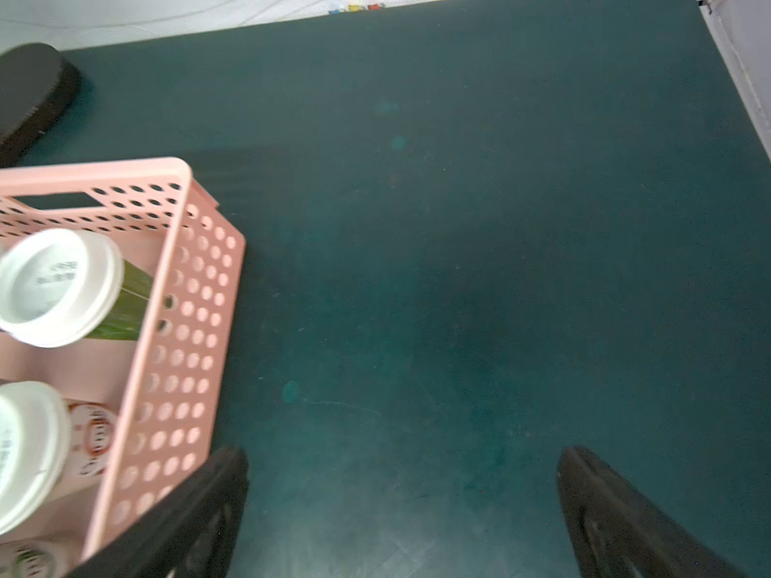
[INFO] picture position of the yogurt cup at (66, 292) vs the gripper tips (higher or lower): higher
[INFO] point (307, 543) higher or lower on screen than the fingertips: lower
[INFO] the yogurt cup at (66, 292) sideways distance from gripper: 21.5cm to the left
